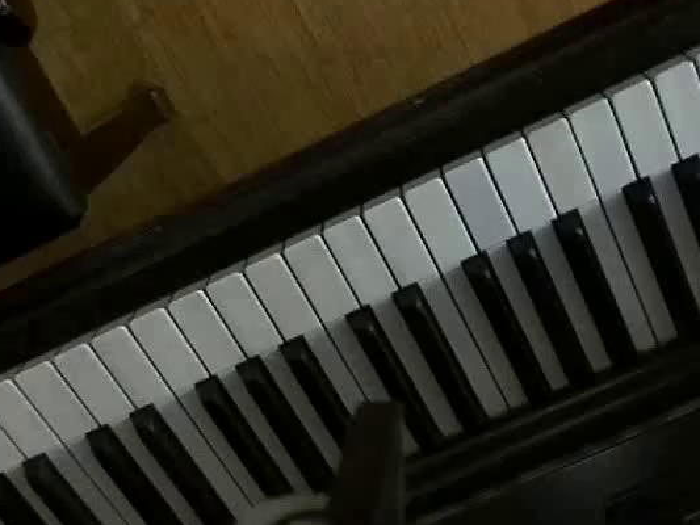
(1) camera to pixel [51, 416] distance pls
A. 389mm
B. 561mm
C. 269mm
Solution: B
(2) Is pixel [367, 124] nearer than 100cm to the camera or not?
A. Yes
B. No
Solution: A
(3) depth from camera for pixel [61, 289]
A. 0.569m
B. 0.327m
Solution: A
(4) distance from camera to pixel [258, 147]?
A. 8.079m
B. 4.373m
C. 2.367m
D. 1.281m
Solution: D
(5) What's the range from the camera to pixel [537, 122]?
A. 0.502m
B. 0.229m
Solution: A
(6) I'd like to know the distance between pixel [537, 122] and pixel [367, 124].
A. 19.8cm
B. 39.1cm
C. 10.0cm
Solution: C
